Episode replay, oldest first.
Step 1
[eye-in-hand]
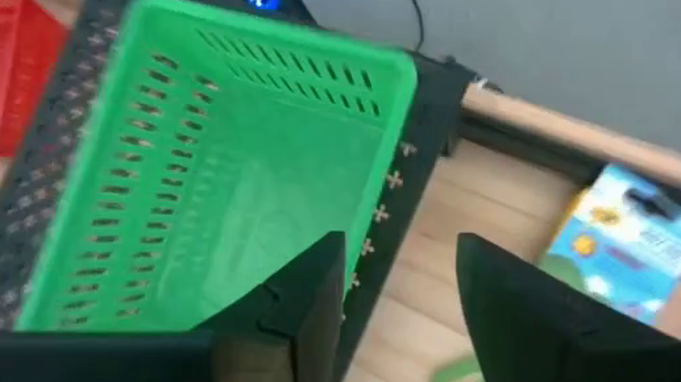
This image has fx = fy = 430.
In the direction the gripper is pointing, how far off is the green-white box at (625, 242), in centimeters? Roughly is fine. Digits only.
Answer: 14
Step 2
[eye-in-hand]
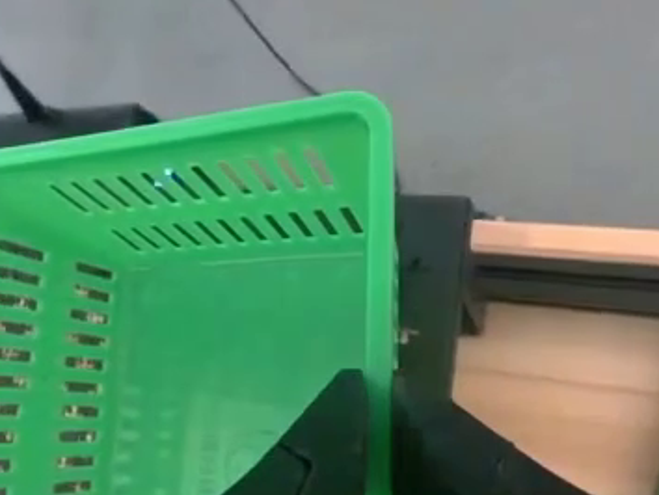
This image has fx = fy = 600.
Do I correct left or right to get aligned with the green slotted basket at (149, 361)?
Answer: left
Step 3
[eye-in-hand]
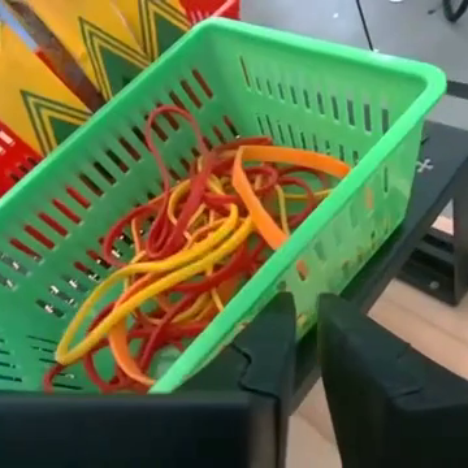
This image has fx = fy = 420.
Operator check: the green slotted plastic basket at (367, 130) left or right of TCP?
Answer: right
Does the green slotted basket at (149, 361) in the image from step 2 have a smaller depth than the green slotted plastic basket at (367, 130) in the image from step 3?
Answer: No
